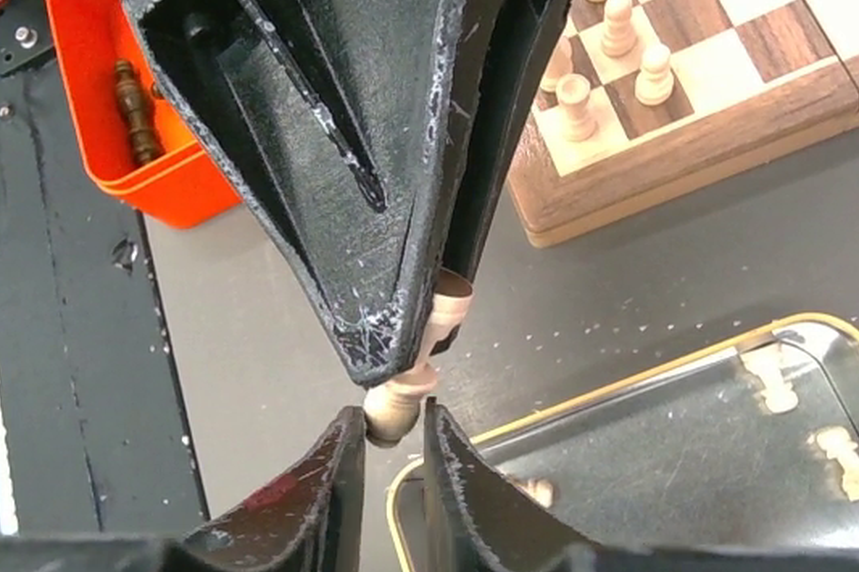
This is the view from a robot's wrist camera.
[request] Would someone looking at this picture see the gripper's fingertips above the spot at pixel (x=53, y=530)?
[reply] Yes.
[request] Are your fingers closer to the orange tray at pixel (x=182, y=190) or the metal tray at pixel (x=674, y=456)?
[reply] The answer is the metal tray.
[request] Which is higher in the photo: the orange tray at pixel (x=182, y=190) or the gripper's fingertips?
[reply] The orange tray at pixel (x=182, y=190) is higher in the photo.
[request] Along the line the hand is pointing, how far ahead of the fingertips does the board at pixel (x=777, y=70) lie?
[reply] 17.7 cm from the fingertips.
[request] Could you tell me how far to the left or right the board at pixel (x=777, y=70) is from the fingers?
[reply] 16.0 cm to the right or so.
